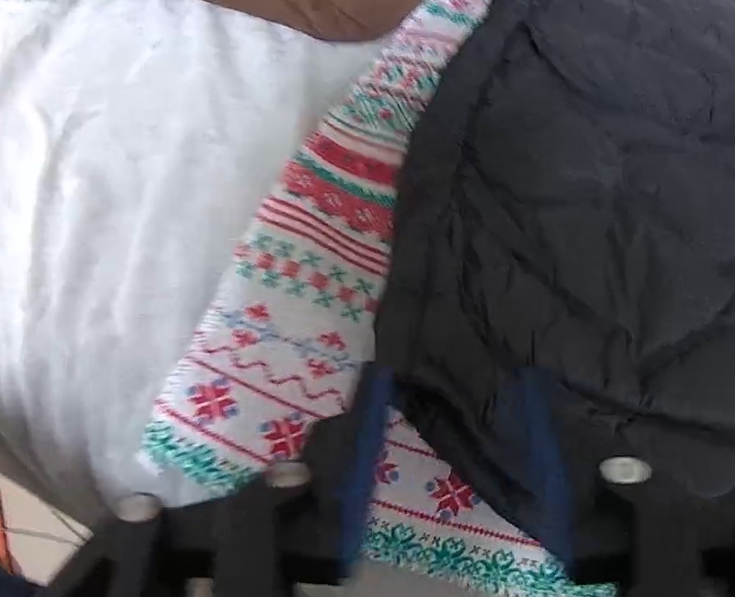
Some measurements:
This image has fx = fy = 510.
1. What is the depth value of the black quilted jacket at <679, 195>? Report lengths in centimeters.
approximately 19.6 centimeters
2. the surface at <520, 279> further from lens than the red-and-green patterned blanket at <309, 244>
nope
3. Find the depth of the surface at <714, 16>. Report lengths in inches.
approximately 12.8 inches
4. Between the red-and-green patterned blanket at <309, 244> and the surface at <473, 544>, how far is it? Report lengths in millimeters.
approximately 130 millimeters
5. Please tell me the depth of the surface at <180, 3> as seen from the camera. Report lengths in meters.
approximately 0.297 meters
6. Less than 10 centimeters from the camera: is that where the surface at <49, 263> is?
nope
